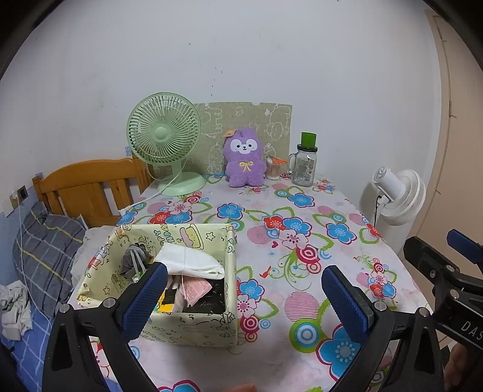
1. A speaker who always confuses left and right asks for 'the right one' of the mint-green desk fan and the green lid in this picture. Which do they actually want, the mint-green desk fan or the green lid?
The mint-green desk fan
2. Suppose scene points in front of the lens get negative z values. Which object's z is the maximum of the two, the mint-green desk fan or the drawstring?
The drawstring
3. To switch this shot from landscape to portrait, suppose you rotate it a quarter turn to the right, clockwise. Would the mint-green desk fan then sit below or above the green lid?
Above
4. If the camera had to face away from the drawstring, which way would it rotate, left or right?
Right
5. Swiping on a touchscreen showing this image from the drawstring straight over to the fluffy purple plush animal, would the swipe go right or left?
Right
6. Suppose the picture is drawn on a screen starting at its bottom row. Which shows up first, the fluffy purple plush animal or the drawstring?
The drawstring
